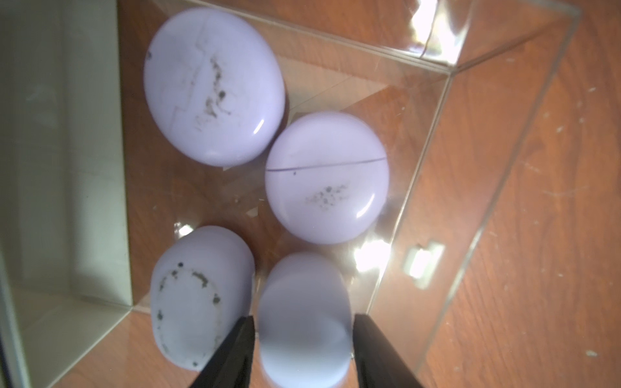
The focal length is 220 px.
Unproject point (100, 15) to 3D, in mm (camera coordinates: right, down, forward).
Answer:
(-88, -73, 92)

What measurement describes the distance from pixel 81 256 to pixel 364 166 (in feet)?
0.524

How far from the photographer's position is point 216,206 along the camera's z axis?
114mm

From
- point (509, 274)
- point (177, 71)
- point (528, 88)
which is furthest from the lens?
point (509, 274)

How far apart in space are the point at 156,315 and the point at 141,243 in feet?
0.174

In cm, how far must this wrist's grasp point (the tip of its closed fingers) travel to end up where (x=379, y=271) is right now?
4.9

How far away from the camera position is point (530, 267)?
0.114 m

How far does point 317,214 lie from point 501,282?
11.4 centimetres

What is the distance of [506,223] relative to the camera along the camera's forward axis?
0.358 feet

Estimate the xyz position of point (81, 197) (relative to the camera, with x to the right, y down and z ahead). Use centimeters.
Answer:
(-11.7, 0.0, 11.3)

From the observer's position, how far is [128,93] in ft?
0.329

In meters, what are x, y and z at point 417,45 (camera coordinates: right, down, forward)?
(0.047, -0.060, 0.091)

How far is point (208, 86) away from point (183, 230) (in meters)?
0.077

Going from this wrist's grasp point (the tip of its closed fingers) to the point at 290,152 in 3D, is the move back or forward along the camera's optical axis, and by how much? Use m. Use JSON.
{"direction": "back", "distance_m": 0.017}

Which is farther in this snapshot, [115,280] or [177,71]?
[115,280]

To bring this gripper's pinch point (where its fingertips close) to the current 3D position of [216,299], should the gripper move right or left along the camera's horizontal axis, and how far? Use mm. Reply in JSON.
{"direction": "left", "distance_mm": 34}

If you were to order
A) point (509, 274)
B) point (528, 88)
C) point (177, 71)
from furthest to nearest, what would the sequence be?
point (509, 274)
point (528, 88)
point (177, 71)

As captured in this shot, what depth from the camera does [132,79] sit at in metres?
0.099

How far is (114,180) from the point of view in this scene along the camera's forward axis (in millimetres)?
111

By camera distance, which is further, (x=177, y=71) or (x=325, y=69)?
(x=325, y=69)

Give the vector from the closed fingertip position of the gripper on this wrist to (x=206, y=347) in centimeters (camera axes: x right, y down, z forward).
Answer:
(-3.8, 0.3, -1.2)

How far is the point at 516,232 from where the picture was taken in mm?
110

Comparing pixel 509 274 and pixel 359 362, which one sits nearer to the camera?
pixel 359 362

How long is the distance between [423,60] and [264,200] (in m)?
0.093

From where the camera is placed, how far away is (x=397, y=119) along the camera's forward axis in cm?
9.9

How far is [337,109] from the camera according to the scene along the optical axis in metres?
0.099
